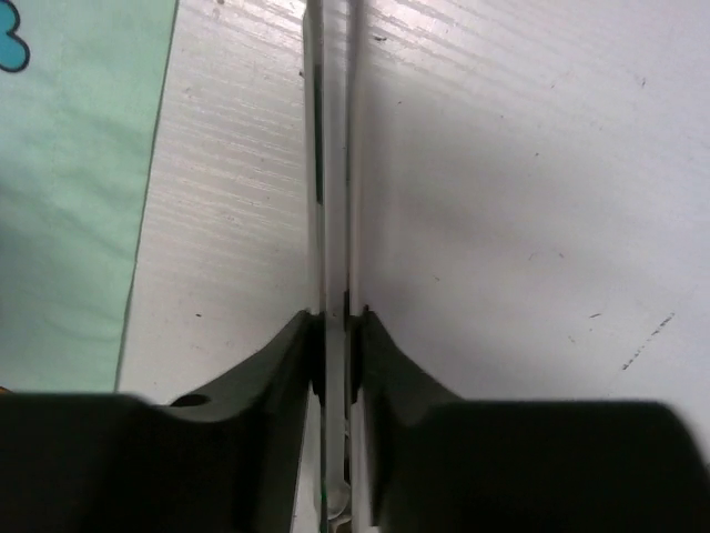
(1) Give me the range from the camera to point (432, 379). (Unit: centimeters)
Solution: I'd say 8.9 cm.
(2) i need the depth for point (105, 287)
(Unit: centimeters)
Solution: It's roughly 14.5 cm from the lens.
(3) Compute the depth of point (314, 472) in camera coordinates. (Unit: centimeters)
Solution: Around 17.7 cm.
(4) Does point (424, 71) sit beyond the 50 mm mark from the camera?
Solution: Yes
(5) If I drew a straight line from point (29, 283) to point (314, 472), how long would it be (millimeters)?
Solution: They're about 126 mm apart.
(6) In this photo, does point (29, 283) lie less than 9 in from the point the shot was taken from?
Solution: Yes
